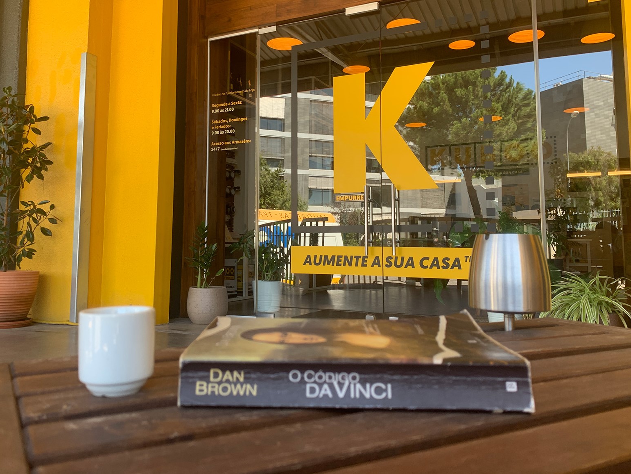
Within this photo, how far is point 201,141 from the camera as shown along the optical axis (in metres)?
4.81

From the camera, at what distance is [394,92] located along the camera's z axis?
418cm

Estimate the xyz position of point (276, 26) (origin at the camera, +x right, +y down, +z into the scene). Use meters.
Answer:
(-0.39, -2.06, 4.62)

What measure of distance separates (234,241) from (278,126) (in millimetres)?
1269

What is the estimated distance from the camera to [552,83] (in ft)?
12.2

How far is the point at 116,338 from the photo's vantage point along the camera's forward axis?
24.1 inches

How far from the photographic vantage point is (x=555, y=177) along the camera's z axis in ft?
12.1

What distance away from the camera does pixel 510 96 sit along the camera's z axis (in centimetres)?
383

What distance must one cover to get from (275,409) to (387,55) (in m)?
4.10

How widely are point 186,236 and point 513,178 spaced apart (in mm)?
3083

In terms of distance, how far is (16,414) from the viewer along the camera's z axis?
593 mm

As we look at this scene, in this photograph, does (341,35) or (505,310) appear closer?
(505,310)

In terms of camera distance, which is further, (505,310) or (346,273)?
(346,273)

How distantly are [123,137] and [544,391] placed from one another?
4533 mm

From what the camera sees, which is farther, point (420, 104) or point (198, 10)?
point (198, 10)

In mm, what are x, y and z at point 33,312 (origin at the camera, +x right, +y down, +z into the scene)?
(-2623, 698, 4329)

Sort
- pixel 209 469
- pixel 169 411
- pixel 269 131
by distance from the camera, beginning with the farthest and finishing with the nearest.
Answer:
pixel 269 131 > pixel 169 411 > pixel 209 469

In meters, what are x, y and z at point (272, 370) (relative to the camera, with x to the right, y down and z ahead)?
(-0.05, 0.17, 0.59)

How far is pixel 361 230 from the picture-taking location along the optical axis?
13.8ft

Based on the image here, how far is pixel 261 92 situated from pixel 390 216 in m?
1.82

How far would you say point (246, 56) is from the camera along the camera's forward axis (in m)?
4.88

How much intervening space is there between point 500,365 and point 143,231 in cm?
421

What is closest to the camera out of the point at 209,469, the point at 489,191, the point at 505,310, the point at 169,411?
the point at 209,469
